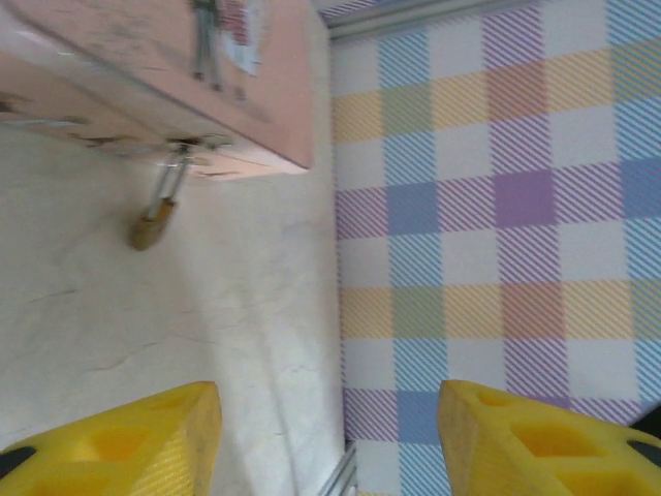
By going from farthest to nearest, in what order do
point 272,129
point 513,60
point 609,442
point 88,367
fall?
point 513,60 > point 272,129 > point 88,367 > point 609,442

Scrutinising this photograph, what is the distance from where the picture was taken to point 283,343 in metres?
0.460

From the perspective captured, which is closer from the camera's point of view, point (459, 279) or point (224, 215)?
point (224, 215)

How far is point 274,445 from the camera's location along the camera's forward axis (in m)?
0.424

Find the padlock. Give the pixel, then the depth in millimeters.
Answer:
[152, 224], 241 millimeters

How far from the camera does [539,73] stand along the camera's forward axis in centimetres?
64.1

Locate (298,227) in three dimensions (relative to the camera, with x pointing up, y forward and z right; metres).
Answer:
(0.027, 0.519, -0.033)

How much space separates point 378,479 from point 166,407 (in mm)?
736

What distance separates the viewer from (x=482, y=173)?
664 millimetres

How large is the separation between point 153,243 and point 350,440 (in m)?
0.585

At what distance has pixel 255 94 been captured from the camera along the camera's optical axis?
0.243 meters

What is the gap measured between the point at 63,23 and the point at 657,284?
0.734m

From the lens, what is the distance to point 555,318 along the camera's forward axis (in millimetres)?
621

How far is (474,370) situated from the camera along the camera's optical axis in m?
0.656

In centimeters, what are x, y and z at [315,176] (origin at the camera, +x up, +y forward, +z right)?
(10.7, 59.3, -1.3)

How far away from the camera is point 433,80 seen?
0.695m

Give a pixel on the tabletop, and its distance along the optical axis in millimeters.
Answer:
[239,341], 370 millimeters

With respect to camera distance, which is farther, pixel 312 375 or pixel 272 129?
pixel 312 375

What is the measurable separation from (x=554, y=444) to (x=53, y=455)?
8.2 centimetres
